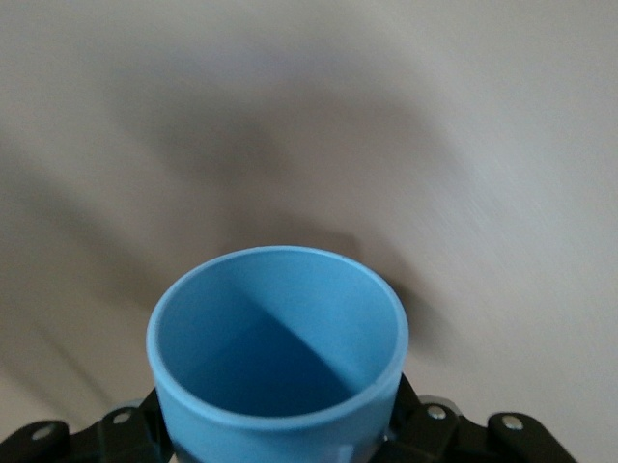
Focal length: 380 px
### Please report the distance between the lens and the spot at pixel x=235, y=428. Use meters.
0.08 meters.

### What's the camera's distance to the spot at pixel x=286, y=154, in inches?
6 inches.

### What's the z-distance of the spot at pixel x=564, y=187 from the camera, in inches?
6 inches.

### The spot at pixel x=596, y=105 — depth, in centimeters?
13 centimeters.

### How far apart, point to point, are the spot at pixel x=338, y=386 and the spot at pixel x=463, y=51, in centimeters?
13 centimeters.

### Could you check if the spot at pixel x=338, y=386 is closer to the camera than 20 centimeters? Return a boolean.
True

